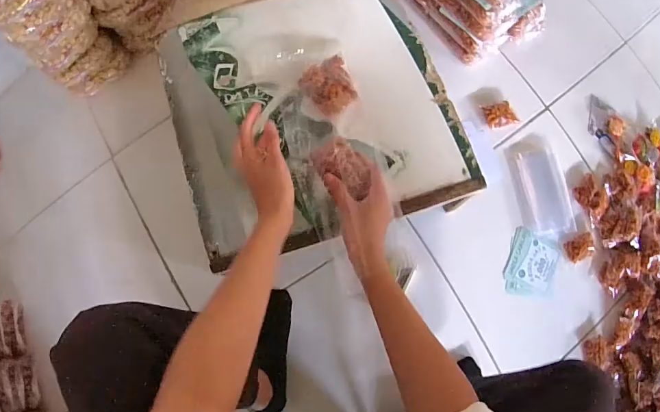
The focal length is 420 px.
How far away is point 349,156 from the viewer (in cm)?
50.6

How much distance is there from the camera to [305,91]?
1.867ft

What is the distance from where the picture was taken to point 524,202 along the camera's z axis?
723 millimetres

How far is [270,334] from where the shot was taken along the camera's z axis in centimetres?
59.9

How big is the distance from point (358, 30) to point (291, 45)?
106 millimetres

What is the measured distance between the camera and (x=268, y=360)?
578mm

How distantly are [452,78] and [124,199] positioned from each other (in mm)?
703

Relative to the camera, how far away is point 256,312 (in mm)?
377

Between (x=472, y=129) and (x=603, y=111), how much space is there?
347mm

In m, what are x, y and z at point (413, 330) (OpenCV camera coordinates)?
(0.083, 0.117, 0.386)

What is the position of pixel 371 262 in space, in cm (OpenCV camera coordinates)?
(4.4, 5.8, 43.7)

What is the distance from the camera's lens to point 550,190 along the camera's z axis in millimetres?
724

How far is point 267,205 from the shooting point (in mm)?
439

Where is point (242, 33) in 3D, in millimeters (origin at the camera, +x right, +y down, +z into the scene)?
(-126, -269, 605)

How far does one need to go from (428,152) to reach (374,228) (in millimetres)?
171

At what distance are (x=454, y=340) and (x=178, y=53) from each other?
651 mm

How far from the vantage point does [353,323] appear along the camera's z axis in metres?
0.682

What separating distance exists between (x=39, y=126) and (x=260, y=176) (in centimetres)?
67.4
